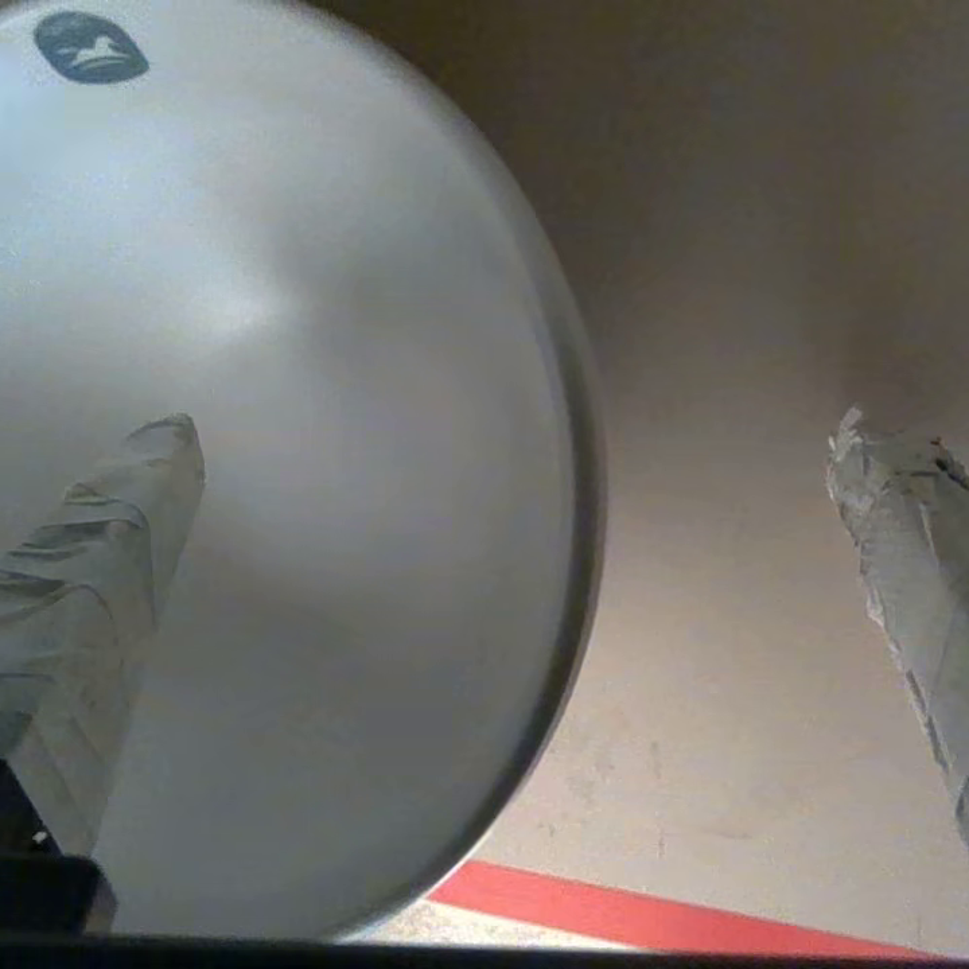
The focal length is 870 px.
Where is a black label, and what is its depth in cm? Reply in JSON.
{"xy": [84, 42], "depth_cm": 10.4}
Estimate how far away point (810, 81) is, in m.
0.138
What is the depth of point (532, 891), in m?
0.151
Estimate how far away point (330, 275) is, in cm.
13.5
